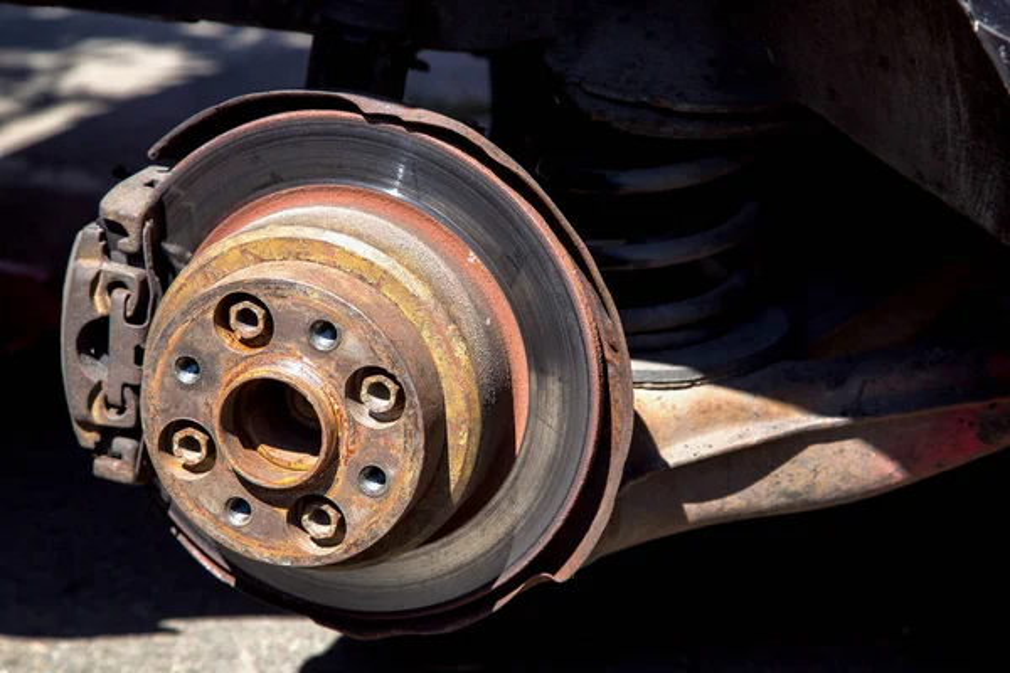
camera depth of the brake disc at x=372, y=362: 1092 mm.
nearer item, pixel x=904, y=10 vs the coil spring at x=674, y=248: Pixel x=904, y=10.
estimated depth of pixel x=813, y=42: 1178 mm.
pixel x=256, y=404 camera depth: 1146 mm.
